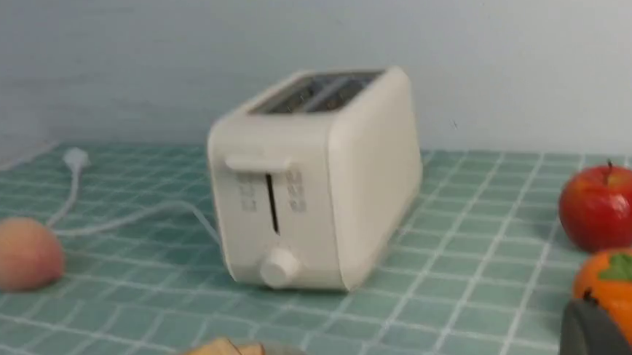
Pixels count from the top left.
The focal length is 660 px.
**Question:** Which of these two is further from the camera: the spot at (111, 254), the spot at (142, 189)?
a) the spot at (111, 254)
b) the spot at (142, 189)
**Answer:** b)

**Question:** how far behind the spot at (95, 244), depth-wise, is the spot at (199, 132)?
a) 140.1 cm
b) 64.5 cm
c) 13.7 cm
d) 29.7 cm
**Answer:** d)

**Question:** For this image, is the camera closer to the spot at (333, 294) or not, when compared with the spot at (523, 148)?
a) No
b) Yes
**Answer:** b)

**Question:** the camera and the spot at (573, 27) more than 200 cm apart?
a) Yes
b) No
**Answer:** b)

**Question:** Give an estimate of the distance between the spot at (333, 294) and the spot at (142, 189).
a) 40.2 cm
b) 19.4 cm
**Answer:** a)

